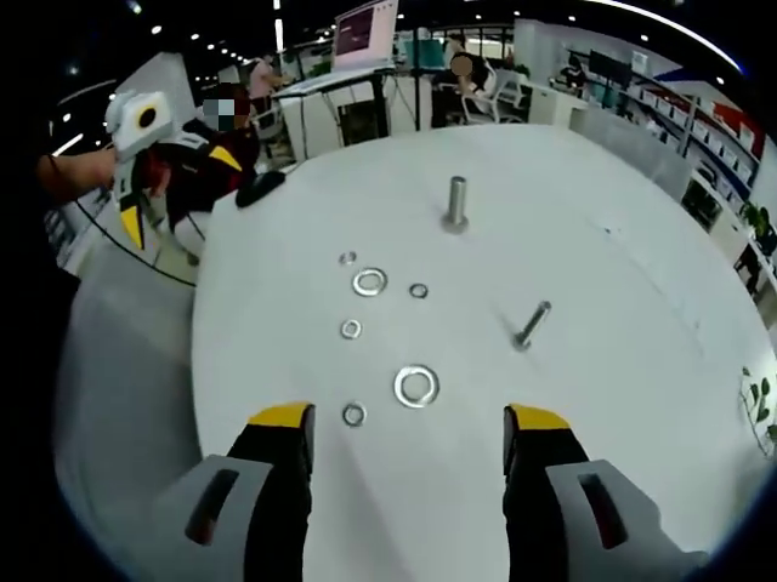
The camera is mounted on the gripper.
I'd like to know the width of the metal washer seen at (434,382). 3.5 centimeters
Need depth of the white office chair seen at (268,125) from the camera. 218.2 centimeters
